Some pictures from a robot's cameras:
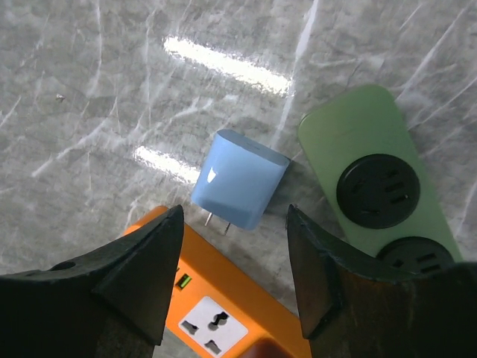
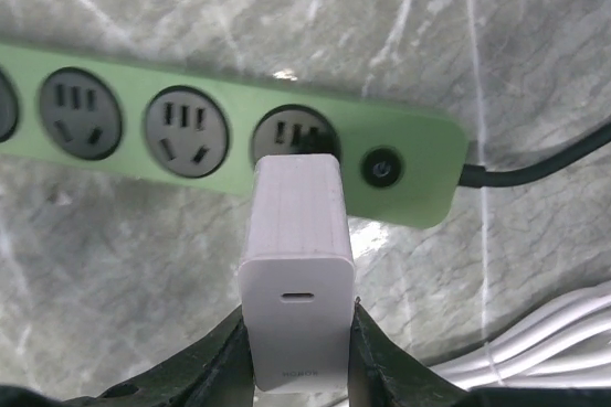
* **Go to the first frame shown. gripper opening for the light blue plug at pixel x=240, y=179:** 41 mm
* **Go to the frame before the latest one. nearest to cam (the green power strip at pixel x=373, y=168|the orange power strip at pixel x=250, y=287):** The green power strip
